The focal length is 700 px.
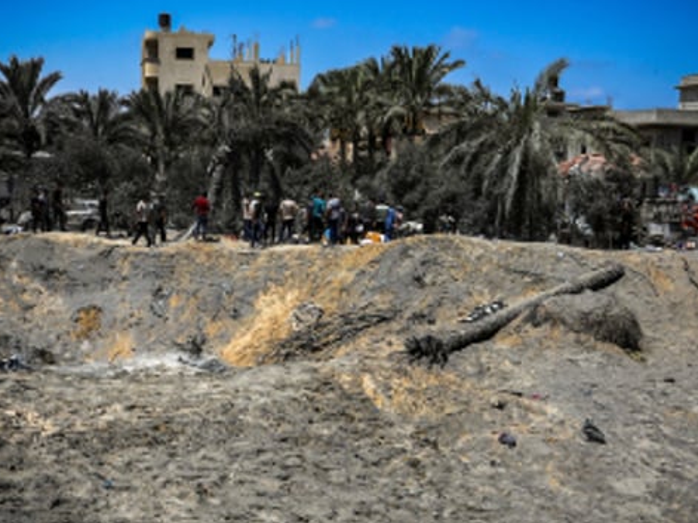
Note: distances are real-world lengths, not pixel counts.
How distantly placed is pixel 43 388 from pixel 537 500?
6218 millimetres

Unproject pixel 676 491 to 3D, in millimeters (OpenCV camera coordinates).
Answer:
(3641, 2554, 7757)

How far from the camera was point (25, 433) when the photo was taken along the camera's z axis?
771cm

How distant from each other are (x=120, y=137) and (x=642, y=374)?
29137mm

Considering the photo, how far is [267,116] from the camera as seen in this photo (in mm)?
26591

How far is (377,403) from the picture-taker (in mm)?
9330

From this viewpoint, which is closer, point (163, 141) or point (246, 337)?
point (246, 337)

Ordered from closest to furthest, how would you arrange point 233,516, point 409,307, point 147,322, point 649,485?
point 233,516 → point 649,485 → point 409,307 → point 147,322

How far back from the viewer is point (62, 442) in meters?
7.61

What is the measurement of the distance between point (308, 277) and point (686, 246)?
1215 cm

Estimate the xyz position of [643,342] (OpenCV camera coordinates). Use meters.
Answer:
(5.26, 1.45, 12.45)

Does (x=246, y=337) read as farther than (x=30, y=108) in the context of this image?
No

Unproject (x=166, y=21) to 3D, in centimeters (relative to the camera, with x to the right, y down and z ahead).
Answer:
(-1310, -1725, 5039)

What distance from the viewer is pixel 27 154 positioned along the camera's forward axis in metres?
32.1

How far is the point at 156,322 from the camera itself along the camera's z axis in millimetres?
16208

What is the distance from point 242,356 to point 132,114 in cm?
2302

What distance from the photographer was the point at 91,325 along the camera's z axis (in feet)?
53.7

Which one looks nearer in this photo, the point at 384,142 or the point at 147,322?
the point at 147,322

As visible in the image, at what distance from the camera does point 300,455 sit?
25.9ft

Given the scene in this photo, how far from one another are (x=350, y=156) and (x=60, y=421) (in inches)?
1416

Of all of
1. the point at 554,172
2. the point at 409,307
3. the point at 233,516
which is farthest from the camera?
the point at 554,172

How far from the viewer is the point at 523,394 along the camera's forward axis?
1004cm

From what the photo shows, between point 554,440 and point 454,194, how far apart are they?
666 inches
